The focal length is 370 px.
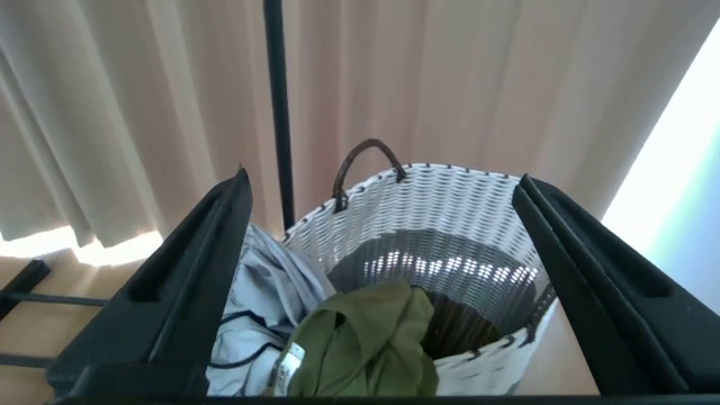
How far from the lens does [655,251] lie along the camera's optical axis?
0.716 m

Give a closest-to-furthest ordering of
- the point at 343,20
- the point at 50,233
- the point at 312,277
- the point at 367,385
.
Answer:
1. the point at 367,385
2. the point at 312,277
3. the point at 343,20
4. the point at 50,233

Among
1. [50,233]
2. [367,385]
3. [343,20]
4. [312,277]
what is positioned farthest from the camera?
[50,233]

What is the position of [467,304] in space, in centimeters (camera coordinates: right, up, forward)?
(21.2, -19.7, 71.6)

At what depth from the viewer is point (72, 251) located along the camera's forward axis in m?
0.947

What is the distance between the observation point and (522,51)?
724mm

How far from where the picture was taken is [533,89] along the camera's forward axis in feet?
2.544

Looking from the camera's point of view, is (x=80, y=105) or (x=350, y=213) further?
(x=80, y=105)

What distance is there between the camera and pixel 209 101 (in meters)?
0.771

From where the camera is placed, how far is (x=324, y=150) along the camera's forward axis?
859 millimetres

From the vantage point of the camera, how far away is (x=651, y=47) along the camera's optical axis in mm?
642

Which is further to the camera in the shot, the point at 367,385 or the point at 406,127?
the point at 406,127

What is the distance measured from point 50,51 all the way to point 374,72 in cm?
62.5

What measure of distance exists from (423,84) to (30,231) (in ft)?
3.519

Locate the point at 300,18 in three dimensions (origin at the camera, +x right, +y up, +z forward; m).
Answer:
(-0.110, 0.349, 0.683)

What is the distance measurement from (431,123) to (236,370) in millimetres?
650

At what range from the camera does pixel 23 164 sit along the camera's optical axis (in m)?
0.833

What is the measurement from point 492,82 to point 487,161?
0.186m

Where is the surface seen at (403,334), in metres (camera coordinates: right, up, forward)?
(0.037, -0.111, 0.310)

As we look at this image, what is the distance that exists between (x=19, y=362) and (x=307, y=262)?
731mm

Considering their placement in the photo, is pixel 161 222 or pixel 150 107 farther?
pixel 161 222

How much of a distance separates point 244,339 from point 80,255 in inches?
34.14

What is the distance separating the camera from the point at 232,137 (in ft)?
2.710
